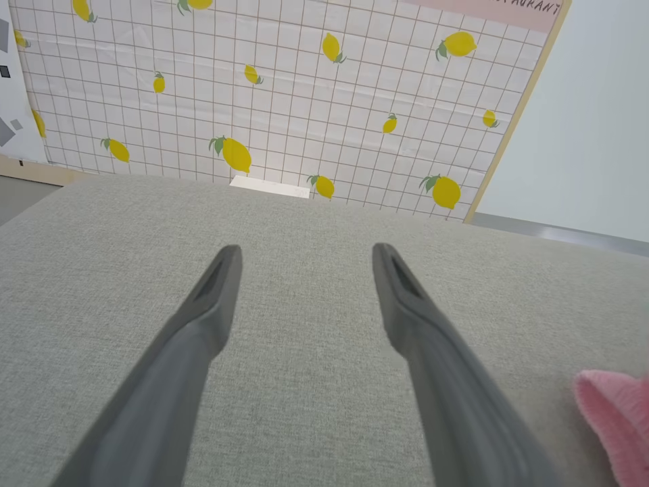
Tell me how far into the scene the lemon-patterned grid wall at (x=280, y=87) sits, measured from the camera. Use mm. around 773 millimetres
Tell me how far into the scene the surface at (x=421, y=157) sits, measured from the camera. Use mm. around 872 millimetres
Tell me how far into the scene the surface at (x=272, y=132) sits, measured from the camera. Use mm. around 834 millimetres
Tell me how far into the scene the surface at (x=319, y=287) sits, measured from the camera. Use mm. around 269 millimetres
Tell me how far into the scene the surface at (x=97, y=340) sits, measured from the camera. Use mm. around 195 millimetres
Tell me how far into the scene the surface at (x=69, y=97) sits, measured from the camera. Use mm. around 771 millimetres
